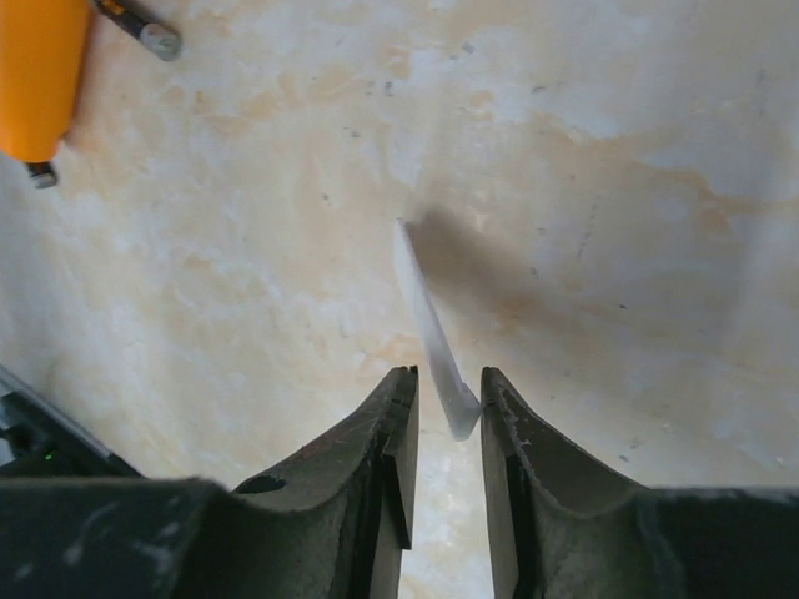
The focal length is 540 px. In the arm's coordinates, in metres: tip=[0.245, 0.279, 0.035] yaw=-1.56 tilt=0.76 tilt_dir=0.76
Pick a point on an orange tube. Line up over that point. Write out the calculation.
Orange tube: pixel (31, 31)
Where the gripper would land: (460, 367)
Offset right in the picture ≈ -0.180 m
Offset up in the picture ≈ 0.097 m
Picture right, in the arm's axes = (cos(yaw), sin(yaw)) = (cos(-1.56), sin(-1.56)) = (0.011, -1.000)
Picture up, in the arm's axes = (-sin(yaw), cos(yaw)) = (1.000, 0.011)
Move = offset right × picture right + offset up × picture up = -0.180 × (0.011, -1.000) + 0.097 × (1.000, 0.011) = (0.095, 0.181) m
Goal = tip + move = (0.245, 0.279) + (0.095, 0.181) = (0.340, 0.460) m
Length of the move = √(0.095² + 0.181²) = 0.204 m
Lined up before moving (within 0.02 m)? 0.204 ≥ 0.02, so no
